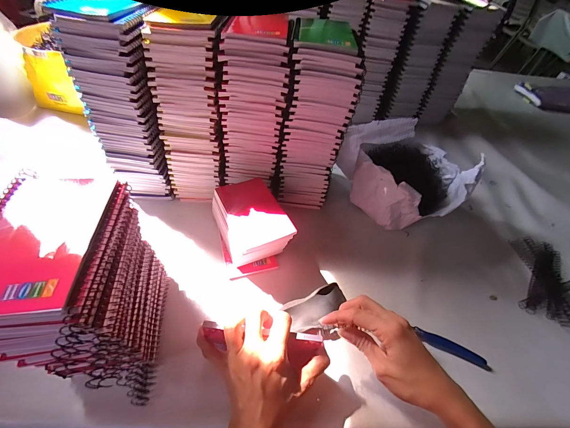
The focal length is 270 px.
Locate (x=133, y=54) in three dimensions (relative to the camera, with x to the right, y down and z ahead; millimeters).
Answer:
(-195, -204, 347)

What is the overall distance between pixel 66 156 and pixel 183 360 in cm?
57.3

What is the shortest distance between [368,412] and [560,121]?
132.2 centimetres

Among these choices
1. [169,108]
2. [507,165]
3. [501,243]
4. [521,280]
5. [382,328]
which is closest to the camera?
[382,328]

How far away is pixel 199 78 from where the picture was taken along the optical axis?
369 millimetres

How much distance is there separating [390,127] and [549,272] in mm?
370

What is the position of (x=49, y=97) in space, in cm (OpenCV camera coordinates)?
(-54.8, -27.2, 62.8)

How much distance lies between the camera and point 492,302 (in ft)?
1.400

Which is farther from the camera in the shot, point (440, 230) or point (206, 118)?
point (440, 230)

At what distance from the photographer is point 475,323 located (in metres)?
0.406

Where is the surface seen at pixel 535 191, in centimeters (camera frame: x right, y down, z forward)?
(56.2, -5.1, 60.4)

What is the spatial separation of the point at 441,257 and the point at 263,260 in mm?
316

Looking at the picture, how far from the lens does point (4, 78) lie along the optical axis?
2.305ft

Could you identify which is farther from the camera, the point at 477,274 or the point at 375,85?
the point at 375,85

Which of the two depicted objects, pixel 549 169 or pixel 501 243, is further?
pixel 549 169

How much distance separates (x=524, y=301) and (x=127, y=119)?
67.7 centimetres

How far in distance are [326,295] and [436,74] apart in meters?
0.659

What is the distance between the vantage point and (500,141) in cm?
78.6

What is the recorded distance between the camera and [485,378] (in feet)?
1.159

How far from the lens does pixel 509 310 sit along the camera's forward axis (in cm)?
42.1

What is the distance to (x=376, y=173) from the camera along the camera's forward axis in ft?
1.563

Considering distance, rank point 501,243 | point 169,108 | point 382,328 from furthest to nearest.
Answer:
1. point 501,243
2. point 169,108
3. point 382,328

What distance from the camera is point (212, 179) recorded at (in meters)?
0.480
